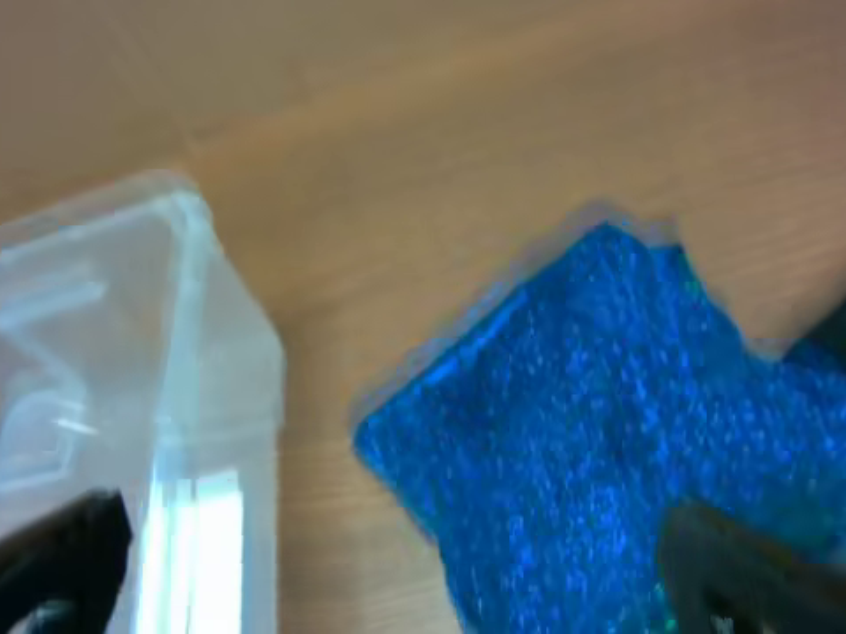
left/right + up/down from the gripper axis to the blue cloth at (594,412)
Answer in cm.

right by 11.1; down by 10.9

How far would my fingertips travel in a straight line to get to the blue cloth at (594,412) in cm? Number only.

24.7

